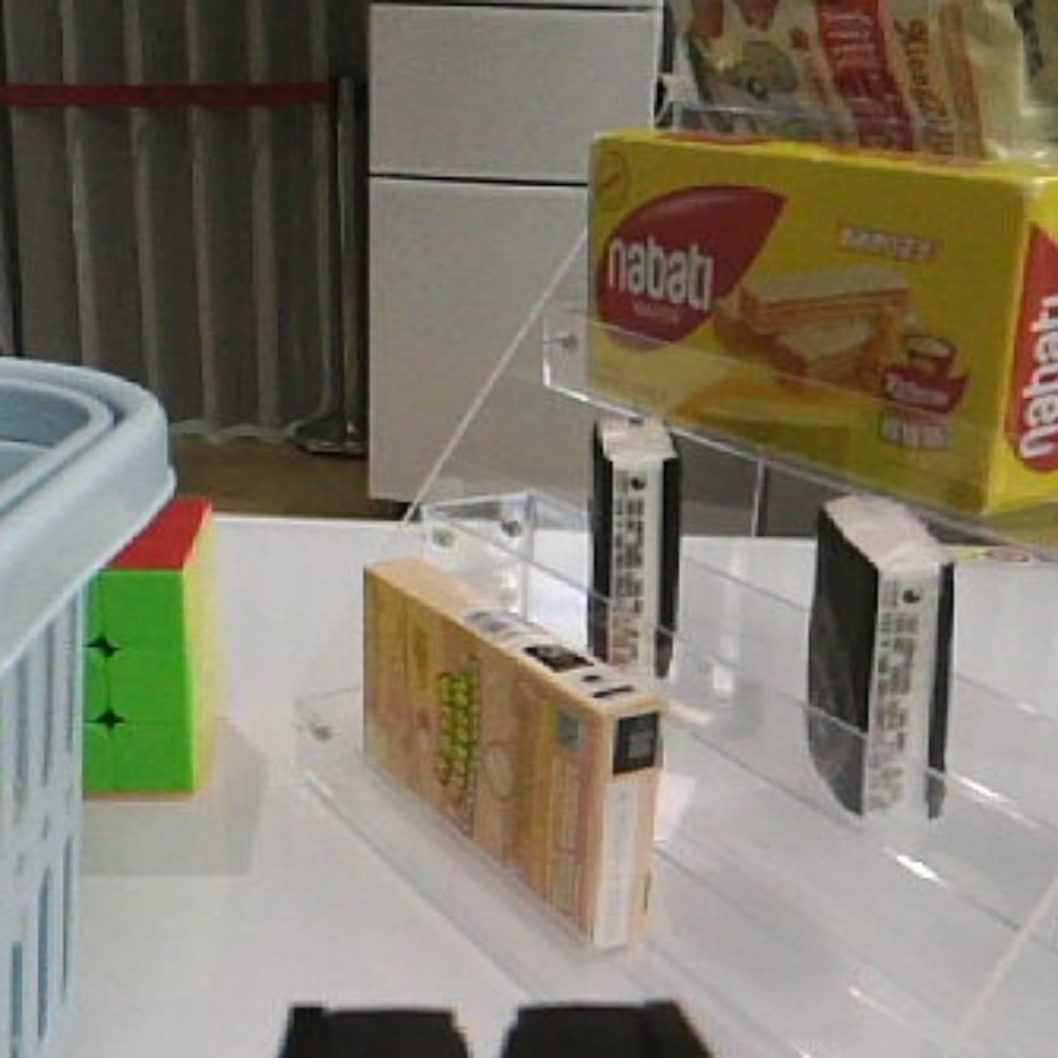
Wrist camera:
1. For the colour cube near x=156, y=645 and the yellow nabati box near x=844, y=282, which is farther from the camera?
the colour cube
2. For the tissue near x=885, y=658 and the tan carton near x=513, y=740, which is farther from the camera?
the tan carton
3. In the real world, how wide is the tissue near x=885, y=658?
3.9 cm
